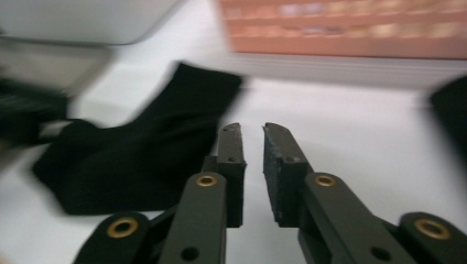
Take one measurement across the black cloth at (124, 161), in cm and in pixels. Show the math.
True size ≈ 12.6 cm
Edges: (57, 198), (228, 106)
Size in pixels = sqrt((228 - 57)^2 + (198 - 106)^2) = 194 px
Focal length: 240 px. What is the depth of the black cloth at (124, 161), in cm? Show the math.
Depth = focal length * true size / size in pixels = 240 * 12.6 / 194 = 15.6 cm
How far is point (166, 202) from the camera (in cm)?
12.7
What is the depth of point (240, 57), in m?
0.210
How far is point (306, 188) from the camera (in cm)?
6.8
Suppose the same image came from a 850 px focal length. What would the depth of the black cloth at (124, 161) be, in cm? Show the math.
Depth = focal length * true size / size in pixels = 850 * 12.6 / 194 = 55.2 cm
